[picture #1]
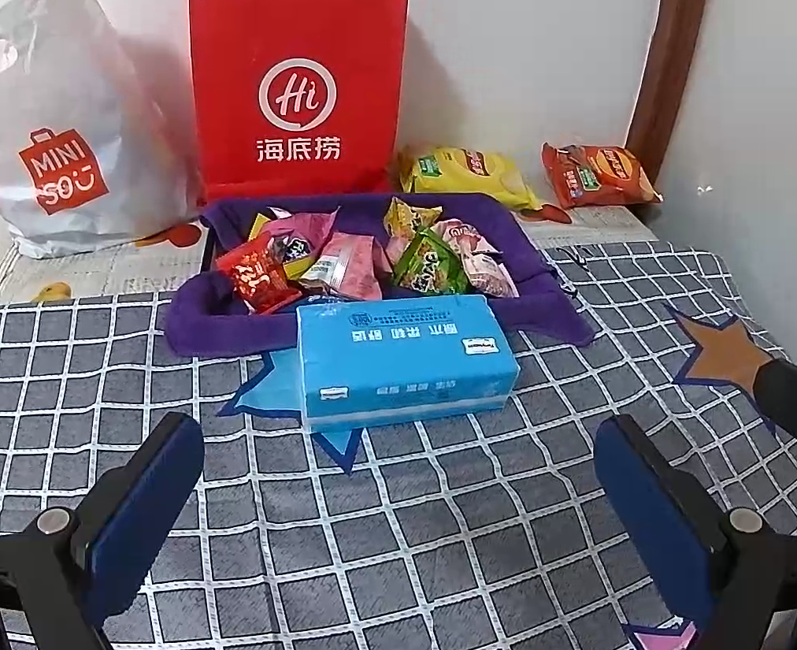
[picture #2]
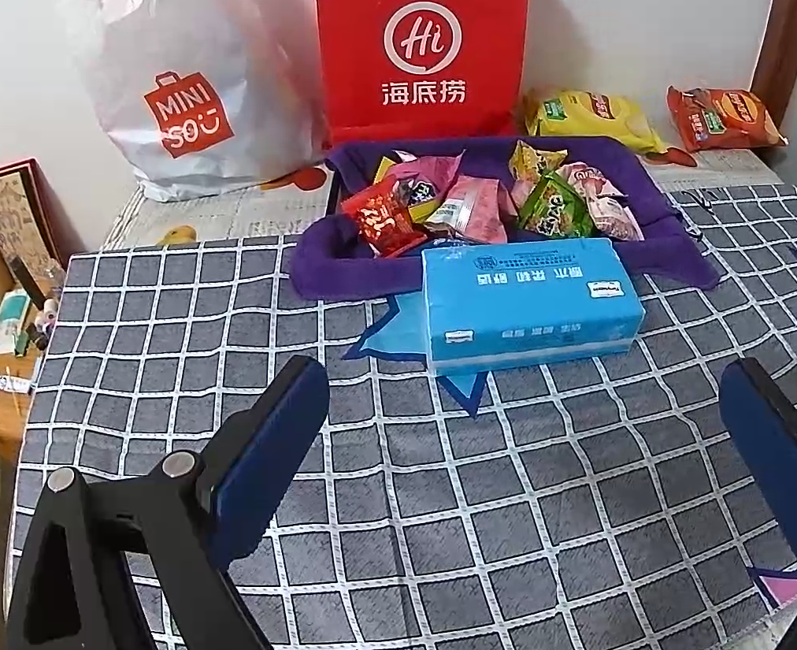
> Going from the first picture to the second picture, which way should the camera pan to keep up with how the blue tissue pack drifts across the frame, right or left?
right
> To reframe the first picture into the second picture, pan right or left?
left
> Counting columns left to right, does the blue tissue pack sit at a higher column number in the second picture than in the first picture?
yes
